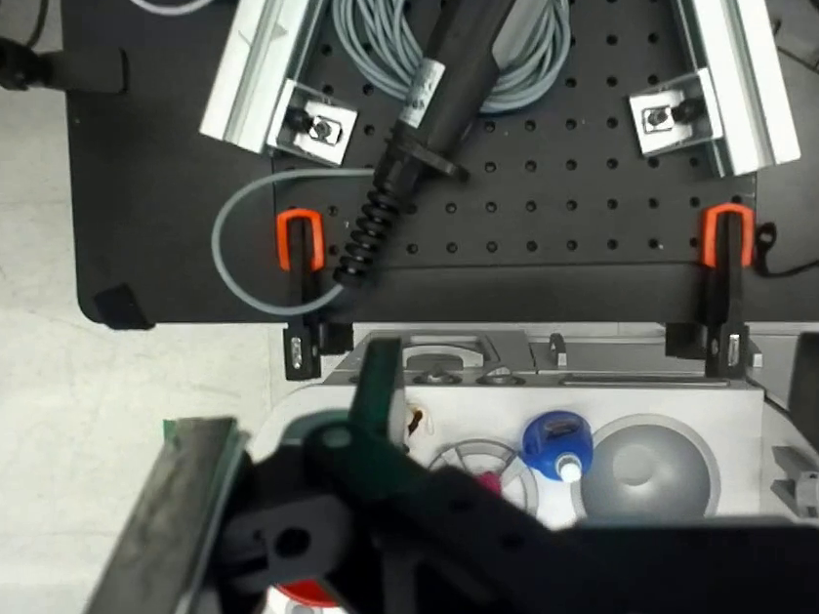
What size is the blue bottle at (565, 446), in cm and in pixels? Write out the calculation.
True size ≈ 7.8 cm
Endpoints: (523, 440), (592, 450)
Size in pixels = √((592 - 523)² + (450 - 440)²) = 70 px
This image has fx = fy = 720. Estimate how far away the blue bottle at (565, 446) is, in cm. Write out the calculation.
Distance from the camera = focal length · true size / size in pixels = 720 · 7.8 / 70 = 80.2 cm
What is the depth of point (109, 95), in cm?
47.9
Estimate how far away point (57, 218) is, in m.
1.279
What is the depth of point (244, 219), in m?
0.475
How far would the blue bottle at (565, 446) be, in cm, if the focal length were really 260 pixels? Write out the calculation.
Distance from the camera = focal length · true size / size in pixels = 260 · 7.8 / 70 = 29.0 cm
